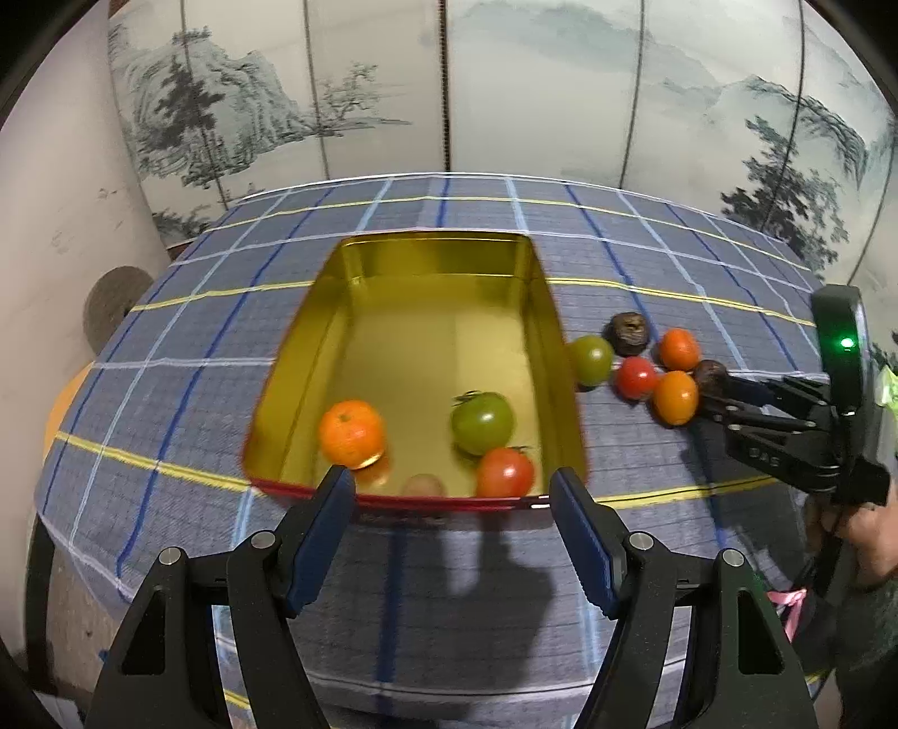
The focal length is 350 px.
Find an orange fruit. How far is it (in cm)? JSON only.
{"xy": [351, 429], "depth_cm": 18.4}
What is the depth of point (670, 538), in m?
0.163
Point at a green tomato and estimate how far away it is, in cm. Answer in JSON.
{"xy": [481, 416], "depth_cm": 18.8}
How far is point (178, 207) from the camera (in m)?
1.033
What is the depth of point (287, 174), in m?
0.995
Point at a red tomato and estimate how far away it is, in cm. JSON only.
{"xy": [503, 471], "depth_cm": 16.9}
